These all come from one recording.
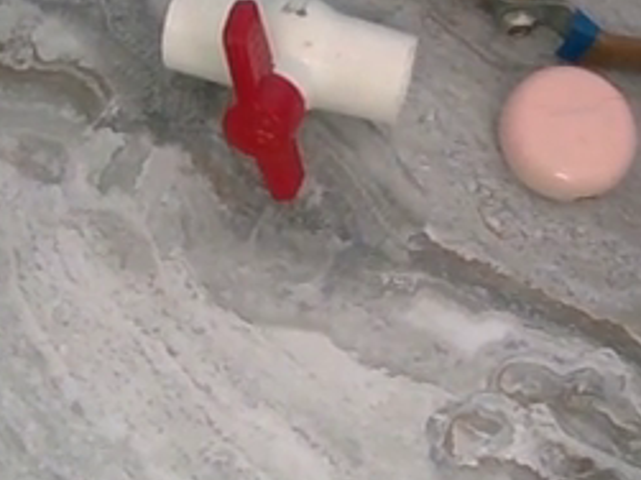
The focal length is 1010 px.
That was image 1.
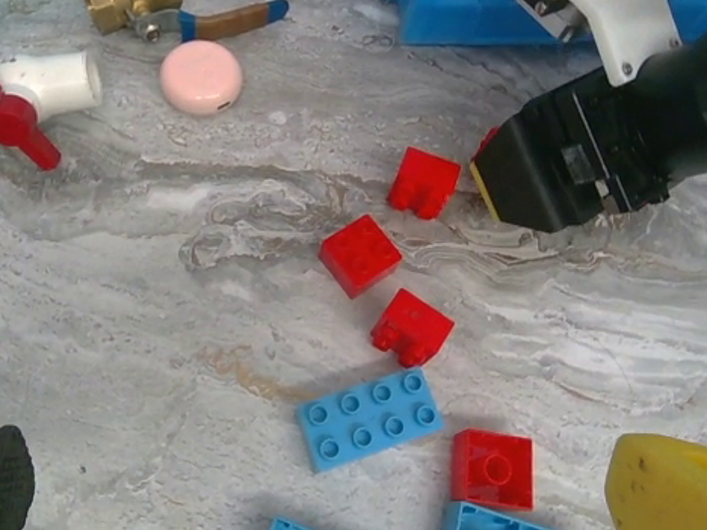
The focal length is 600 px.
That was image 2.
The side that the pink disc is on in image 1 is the right.
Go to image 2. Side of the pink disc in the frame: left.
